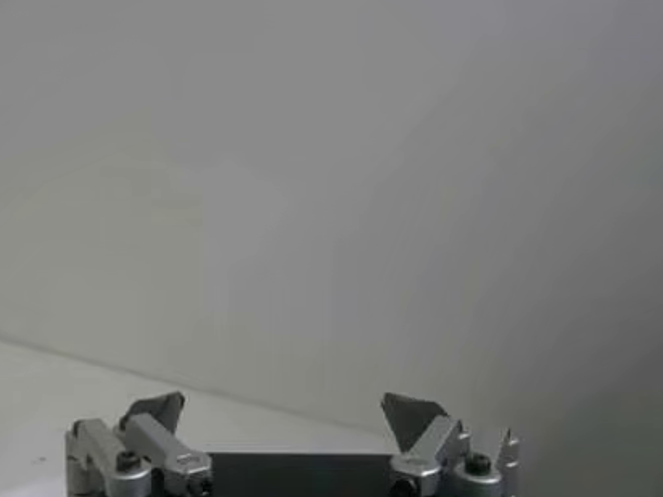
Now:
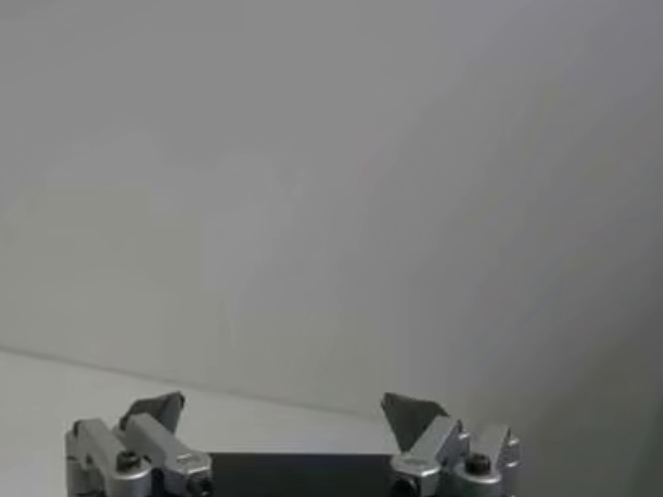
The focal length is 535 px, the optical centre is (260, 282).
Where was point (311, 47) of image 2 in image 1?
[315, 26]
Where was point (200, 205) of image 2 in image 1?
[192, 188]
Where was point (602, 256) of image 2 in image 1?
[617, 260]
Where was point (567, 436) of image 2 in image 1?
[573, 453]
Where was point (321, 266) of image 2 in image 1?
[316, 258]
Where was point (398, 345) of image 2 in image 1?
[395, 346]
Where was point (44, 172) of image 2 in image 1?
[32, 149]
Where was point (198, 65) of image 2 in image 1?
[197, 41]
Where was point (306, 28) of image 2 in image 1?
[311, 6]
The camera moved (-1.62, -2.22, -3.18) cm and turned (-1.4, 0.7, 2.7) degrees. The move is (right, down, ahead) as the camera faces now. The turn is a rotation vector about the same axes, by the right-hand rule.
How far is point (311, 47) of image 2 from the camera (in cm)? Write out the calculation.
Same point in image 1: (315, 26)
Lens distortion: small
Without the rotation = (315, 26) rotated by (1.4, -0.7, -2.7) degrees = (296, 8)
Disparity in y = 8 - 47 = -39 px
Pixels from centre = 8 - 282 = -274 px
Depth = (focal length * move down - pixels from centre * move ahead) / disparity = (535 * (-2.22) - (-274) * (-3.18)) / (-39) = (-1187.7 - 871.32) / (-39) = -2059.02 / (-39) = 52.8 cm
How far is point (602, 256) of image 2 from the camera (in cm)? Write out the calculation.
Same point in image 1: (617, 260)
Lens distortion: small
Without the rotation = (617, 260) rotated by (1.4, -0.7, -2.7) degrees = (606, 231)
Disparity in y = 231 - 256 = -25 px
Pixels from centre = 231 - 282 = -51 px
Depth = (focal length * move down - pixels from centre * move ahead) / disparity = (535 * (-2.22) - (-51) * (-3.18)) / (-25) = (-1187.7 - 162.18) / (-25) = -1349.88 / (-25) = 54.0 cm
